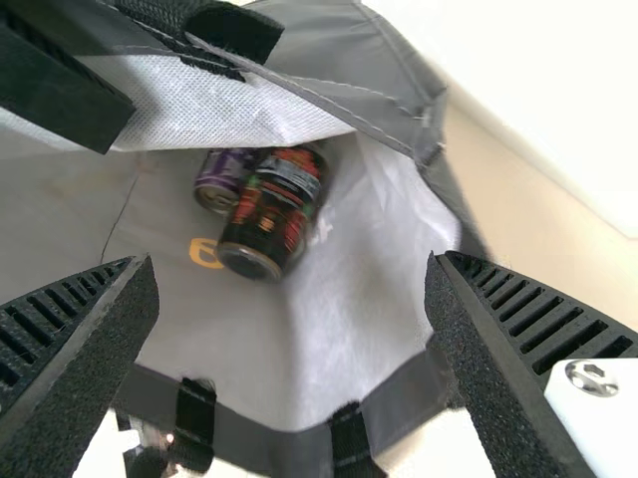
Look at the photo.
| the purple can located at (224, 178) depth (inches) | 13.7 |
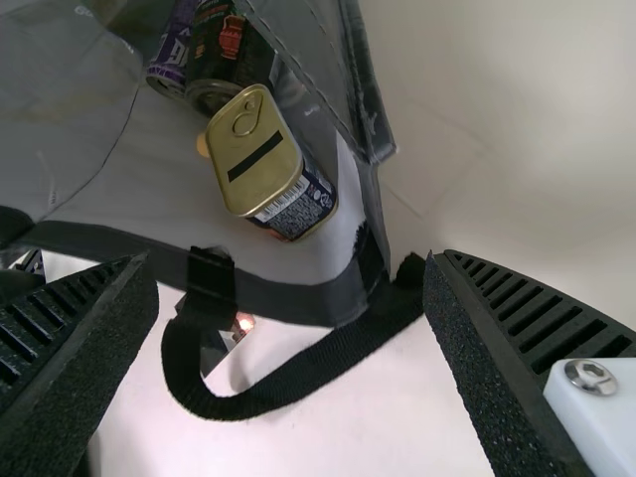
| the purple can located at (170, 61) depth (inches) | 13.1 |
